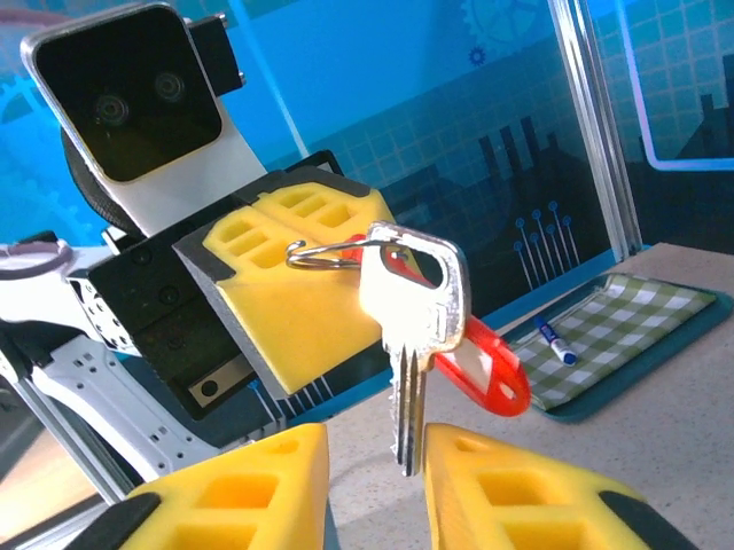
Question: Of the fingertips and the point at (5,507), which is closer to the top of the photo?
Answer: the fingertips

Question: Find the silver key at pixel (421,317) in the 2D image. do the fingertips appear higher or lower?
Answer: lower

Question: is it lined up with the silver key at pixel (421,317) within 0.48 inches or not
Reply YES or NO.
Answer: NO

